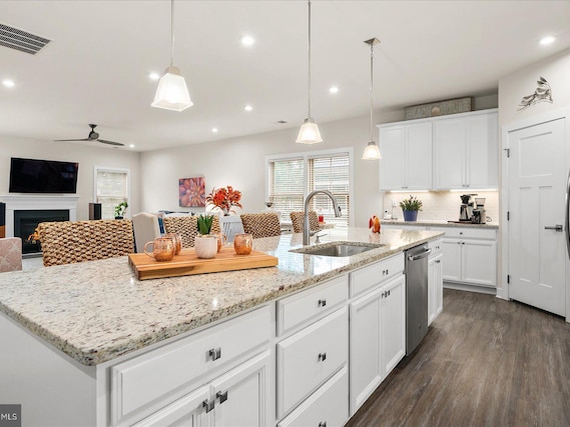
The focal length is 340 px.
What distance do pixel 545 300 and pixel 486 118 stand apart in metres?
2.37

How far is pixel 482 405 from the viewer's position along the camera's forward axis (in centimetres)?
203

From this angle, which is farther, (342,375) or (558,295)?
(558,295)

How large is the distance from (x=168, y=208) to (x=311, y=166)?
4480 mm

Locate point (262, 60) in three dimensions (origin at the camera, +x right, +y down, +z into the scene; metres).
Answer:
(-0.24, -1.64, 3.61)

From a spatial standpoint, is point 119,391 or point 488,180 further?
point 488,180

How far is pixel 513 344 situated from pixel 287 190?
477 cm

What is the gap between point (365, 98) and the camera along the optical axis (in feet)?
16.3

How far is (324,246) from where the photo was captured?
2.39 m

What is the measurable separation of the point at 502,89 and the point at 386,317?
3.70 metres

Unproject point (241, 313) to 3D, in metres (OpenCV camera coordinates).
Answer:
(-0.14, 0.31, 1.06)

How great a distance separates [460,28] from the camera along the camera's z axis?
304cm

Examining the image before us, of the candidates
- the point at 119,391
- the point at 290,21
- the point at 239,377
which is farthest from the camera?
the point at 290,21

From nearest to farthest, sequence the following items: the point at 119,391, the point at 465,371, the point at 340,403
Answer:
1. the point at 119,391
2. the point at 340,403
3. the point at 465,371

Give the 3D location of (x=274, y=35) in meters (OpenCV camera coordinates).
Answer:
(-0.09, -1.63, 3.09)

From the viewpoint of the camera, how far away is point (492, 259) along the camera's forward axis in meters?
4.40

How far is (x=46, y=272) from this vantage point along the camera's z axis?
1.42m

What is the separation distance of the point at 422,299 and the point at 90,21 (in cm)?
354

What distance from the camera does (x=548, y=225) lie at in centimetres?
370

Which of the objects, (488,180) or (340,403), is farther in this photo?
(488,180)

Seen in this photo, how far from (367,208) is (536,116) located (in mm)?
2711

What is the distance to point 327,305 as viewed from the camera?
4.92 feet

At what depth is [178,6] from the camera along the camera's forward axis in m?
2.60
